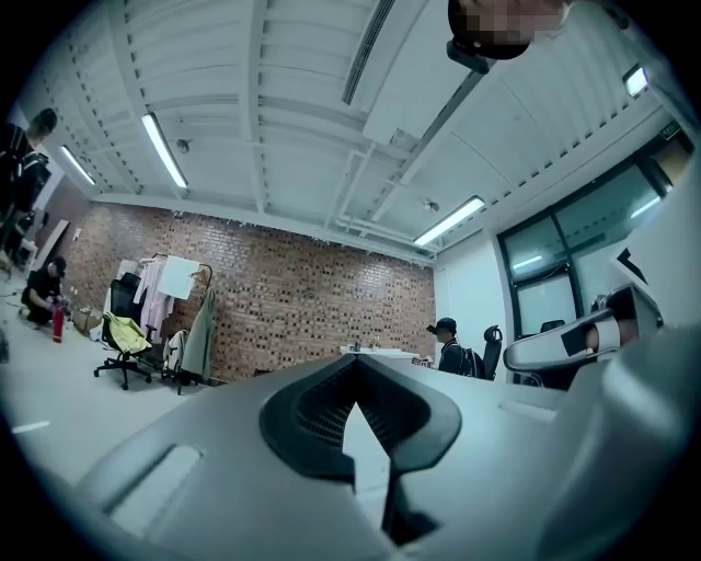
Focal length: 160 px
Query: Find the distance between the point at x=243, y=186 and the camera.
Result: 6.9 feet
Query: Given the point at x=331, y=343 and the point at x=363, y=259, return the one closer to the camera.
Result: the point at x=331, y=343
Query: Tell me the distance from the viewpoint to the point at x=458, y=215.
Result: 5.9 feet
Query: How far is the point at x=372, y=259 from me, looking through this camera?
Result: 9.4 feet
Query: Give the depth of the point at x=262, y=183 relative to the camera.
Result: 6.6 feet
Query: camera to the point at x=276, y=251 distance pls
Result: 7.7 feet
